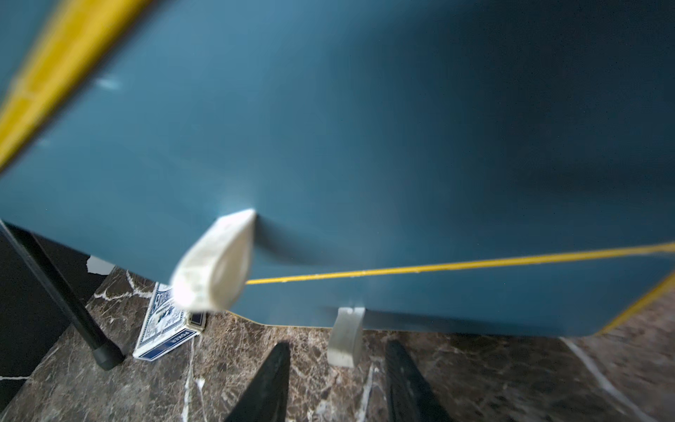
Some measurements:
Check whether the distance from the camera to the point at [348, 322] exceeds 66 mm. yep
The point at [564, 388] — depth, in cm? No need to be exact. About 9 cm from the camera.
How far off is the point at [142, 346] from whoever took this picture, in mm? It's about 209 mm away.
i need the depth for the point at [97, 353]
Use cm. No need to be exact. Estimated at 23 cm.
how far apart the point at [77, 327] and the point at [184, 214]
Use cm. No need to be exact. That's roughly 28 cm.
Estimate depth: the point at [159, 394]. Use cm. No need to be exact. Its depth is about 20 cm.
